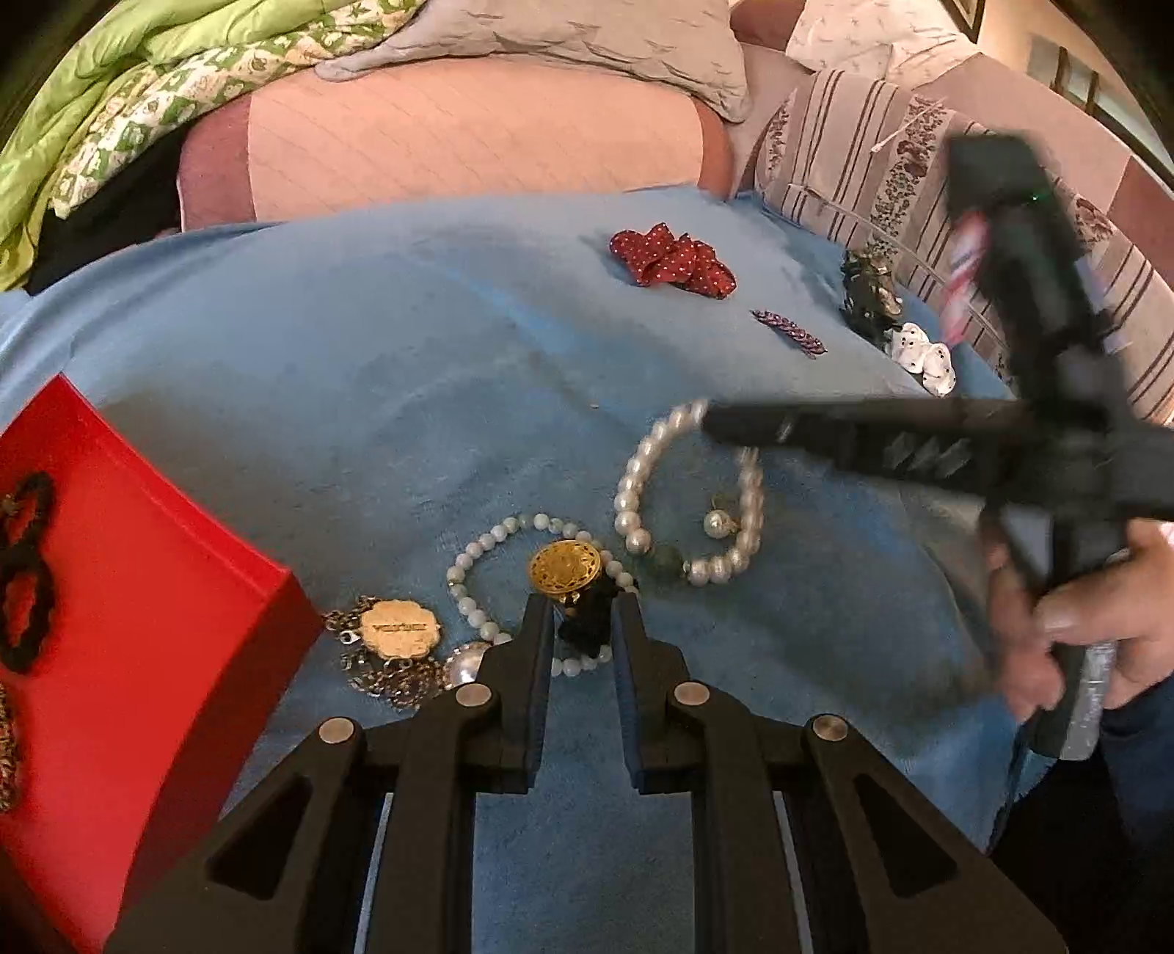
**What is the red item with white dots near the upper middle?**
a polka-dot scrunchie

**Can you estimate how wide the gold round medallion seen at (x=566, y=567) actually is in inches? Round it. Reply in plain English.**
The physical width of the gold round medallion seen at (x=566, y=567) comes out to 1 inch.

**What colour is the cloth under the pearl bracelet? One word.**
blue

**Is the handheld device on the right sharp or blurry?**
somewhat blurry

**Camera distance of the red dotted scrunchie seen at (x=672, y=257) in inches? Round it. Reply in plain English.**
The red dotted scrunchie seen at (x=672, y=257) appears at a camera distance of 12 inches.

